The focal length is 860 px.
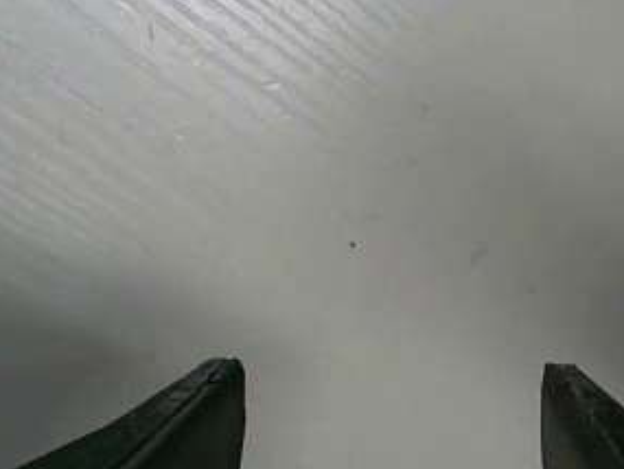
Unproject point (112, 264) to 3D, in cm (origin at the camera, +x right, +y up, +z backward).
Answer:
(-4.7, -0.7, -21.4)

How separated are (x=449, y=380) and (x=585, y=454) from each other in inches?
6.47

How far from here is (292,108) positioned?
223mm

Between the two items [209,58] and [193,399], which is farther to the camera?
[209,58]

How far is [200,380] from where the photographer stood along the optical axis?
133mm

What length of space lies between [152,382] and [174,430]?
0.382ft

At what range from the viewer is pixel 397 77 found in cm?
23.2

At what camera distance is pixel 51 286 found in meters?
0.210

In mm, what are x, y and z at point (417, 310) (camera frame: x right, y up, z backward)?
(31, -22, -252)

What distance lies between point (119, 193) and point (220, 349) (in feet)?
0.161

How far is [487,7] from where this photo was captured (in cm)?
23.8

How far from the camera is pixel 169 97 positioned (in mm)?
210

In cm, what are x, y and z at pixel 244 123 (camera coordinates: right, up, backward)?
(-1.6, 2.7, -21.9)

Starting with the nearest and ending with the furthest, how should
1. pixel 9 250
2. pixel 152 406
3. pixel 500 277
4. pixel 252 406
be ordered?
1. pixel 152 406
2. pixel 9 250
3. pixel 252 406
4. pixel 500 277

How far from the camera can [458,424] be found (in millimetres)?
268

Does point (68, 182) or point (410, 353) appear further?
point (410, 353)

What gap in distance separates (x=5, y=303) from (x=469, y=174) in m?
0.128

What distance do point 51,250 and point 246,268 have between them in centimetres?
4.8

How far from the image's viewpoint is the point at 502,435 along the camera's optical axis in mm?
277

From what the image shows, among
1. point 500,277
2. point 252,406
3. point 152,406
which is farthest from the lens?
point 500,277

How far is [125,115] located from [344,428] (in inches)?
4.28

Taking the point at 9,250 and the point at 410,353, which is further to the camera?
the point at 410,353

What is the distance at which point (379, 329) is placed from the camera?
0.248 m
